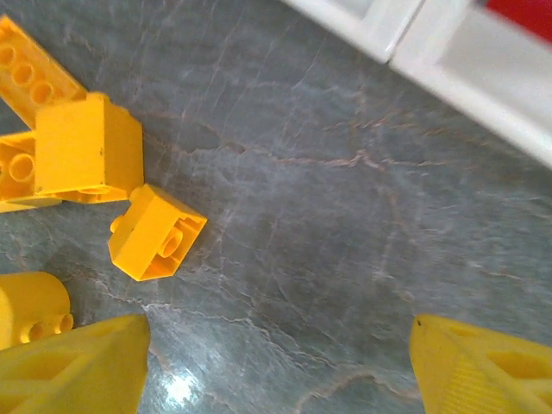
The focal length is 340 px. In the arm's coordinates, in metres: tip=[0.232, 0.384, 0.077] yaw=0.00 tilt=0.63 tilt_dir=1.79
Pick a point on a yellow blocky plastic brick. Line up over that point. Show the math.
Yellow blocky plastic brick: pixel (152, 239)
Going straight down, the gripper lands at: (300, 304)
Offset right in the picture ≈ -0.054 m
Offset up in the picture ≈ 0.027 m
Picture right, in the arm's axes = (cos(yaw), sin(yaw)) = (cos(0.00), sin(0.00)) = (1.000, 0.000)
Picture up, in the arm's axes = (-sin(yaw), cos(yaw)) = (0.000, 1.000)
Move = offset right × picture right + offset up × picture up = -0.054 × (1.000, 0.000) + 0.027 × (0.000, 1.000) = (-0.054, 0.027) m
Goal = tip + move = (0.232, 0.384) + (-0.054, 0.027) = (0.178, 0.411) m
Distance to move = √((-0.054)² + 0.027²) = 0.060 m
Already lined up (within 0.02 m)? 0.060 ≥ 0.02, so no
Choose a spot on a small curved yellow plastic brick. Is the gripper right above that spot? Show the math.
Small curved yellow plastic brick: pixel (18, 196)
Going straight down, the gripper lands at: (300, 304)
Offset right in the picture ≈ -0.126 m
Offset up in the picture ≈ 0.048 m
Picture right, in the arm's axes = (cos(yaw), sin(yaw)) = (cos(0.00), sin(0.00)) = (1.000, 0.000)
Picture up, in the arm's axes = (-sin(yaw), cos(yaw)) = (0.000, 1.000)
Move = offset right × picture right + offset up × picture up = -0.126 × (1.000, 0.000) + 0.048 × (0.000, 1.000) = (-0.126, 0.048) m
Goal = tip + move = (0.232, 0.384) + (-0.126, 0.048) = (0.106, 0.432) m
Distance to move = √((-0.126)² + 0.048²) = 0.135 m
Lined up (within 0.02 m)? 0.135 ≥ 0.02, so no
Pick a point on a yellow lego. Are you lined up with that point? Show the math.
Yellow lego: pixel (35, 82)
Going straight down, the gripper lands at: (300, 304)
Offset right in the picture ≈ -0.132 m
Offset up in the picture ≈ 0.108 m
Picture right, in the arm's axes = (cos(yaw), sin(yaw)) = (cos(0.00), sin(0.00)) = (1.000, 0.000)
Picture up, in the arm's axes = (-sin(yaw), cos(yaw)) = (0.000, 1.000)
Move = offset right × picture right + offset up × picture up = -0.132 × (1.000, 0.000) + 0.108 × (0.000, 1.000) = (-0.132, 0.108) m
Goal = tip + move = (0.232, 0.384) + (-0.132, 0.108) = (0.100, 0.492) m
Distance to move = √((-0.132)² + 0.108²) = 0.171 m
Lined up (within 0.02 m)? 0.171 ≥ 0.02, so no
